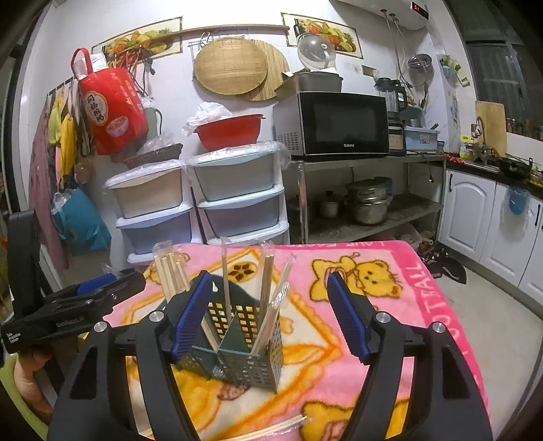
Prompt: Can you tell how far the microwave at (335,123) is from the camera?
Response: roughly 28.5 in

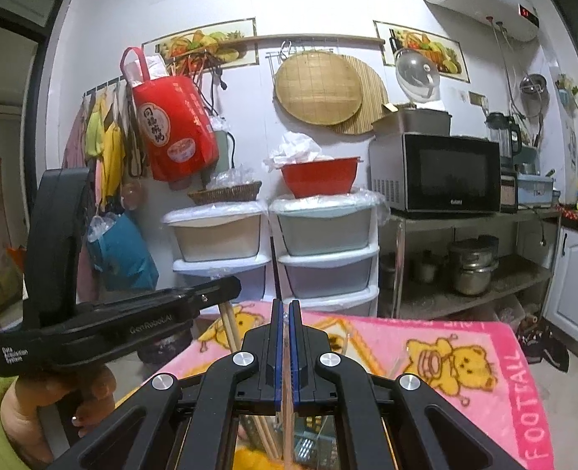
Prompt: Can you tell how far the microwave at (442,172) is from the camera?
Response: roughly 28.4 in

